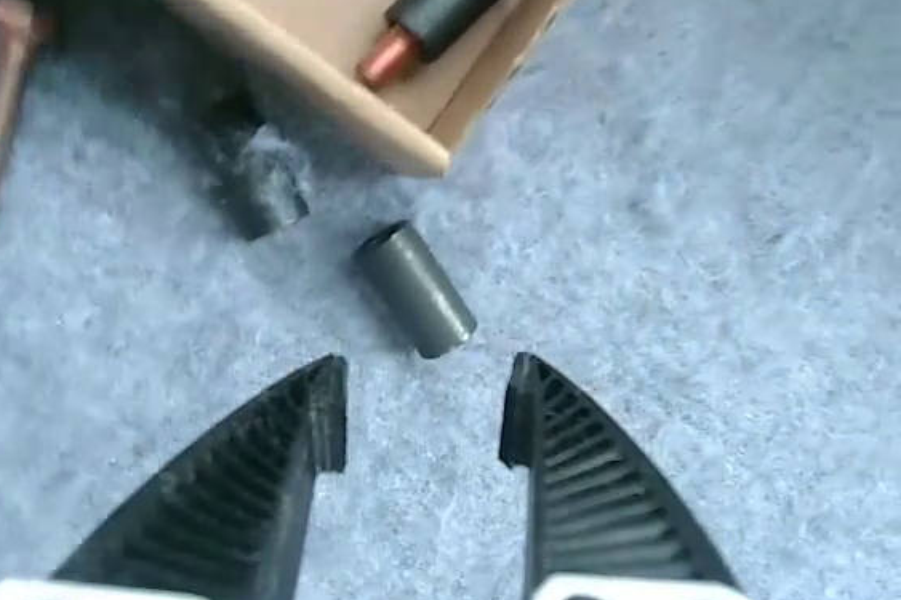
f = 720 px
Q: If the darker sleeve near (258, 191) must leave the photo by the nearest side, which way does it travel, right or left? Format: JSON
A: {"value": "left"}
Q: If a scanner read this picture from top to bottom, which of the grey sleeve near (415, 288) or the darker sleeve near (258, 191) would get scanned last? Format: JSON
A: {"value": "the grey sleeve"}
Q: If a level laser beam moves downward across the image from its top, which of the grey sleeve near (415, 288) or the darker sleeve near (258, 191) does it cross first? Format: JSON
A: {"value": "the darker sleeve"}
